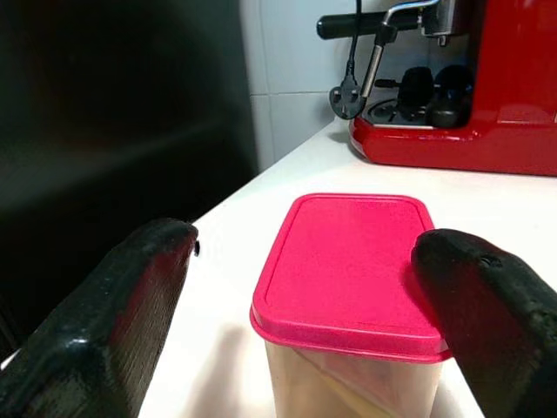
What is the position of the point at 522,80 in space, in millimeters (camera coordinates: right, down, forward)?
(228, -114, 319)

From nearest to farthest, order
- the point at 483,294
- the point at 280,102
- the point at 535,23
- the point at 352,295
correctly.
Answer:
the point at 483,294 → the point at 352,295 → the point at 535,23 → the point at 280,102

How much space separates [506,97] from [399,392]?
0.330 meters

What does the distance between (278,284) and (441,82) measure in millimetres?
467

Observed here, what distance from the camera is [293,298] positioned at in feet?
0.360

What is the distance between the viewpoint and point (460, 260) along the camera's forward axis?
79mm

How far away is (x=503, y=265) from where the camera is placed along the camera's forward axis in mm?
71

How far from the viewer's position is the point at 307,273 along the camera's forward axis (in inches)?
4.71

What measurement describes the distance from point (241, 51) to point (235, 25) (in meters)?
0.042

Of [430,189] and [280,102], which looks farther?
[280,102]

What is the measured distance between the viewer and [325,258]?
0.126 metres

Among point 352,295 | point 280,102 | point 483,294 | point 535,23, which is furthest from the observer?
point 280,102

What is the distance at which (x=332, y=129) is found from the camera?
580 millimetres

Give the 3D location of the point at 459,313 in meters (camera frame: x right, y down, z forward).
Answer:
(0.043, 0.025, 0.080)

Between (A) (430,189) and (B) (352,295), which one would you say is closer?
(B) (352,295)

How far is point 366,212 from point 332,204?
1.7 centimetres

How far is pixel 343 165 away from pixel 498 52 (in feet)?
0.611

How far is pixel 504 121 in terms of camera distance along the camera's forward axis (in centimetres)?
33.8

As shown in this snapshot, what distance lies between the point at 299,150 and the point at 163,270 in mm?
435

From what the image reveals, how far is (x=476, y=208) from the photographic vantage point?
30.0cm

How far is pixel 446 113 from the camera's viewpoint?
0.374 meters

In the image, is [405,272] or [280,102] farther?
[280,102]

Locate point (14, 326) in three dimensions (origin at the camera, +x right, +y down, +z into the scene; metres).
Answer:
(-0.236, 0.111, 0.317)
